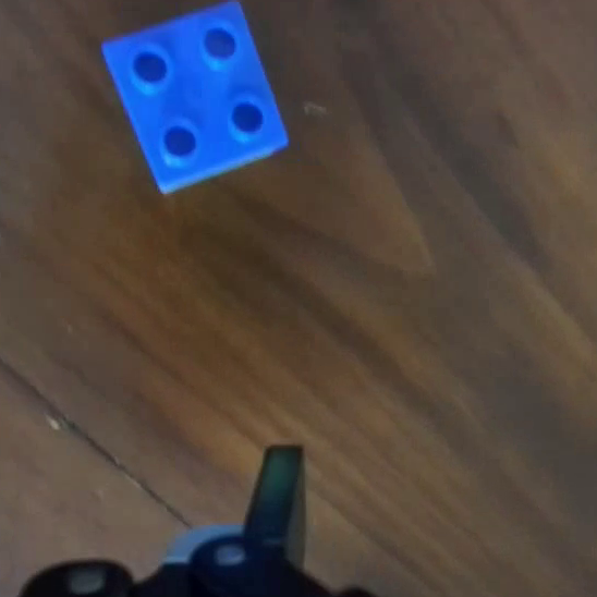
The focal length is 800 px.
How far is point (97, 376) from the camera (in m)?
0.227
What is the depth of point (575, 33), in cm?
23.7
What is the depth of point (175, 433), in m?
0.235
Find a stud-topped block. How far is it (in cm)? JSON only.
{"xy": [195, 98], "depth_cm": 17.9}
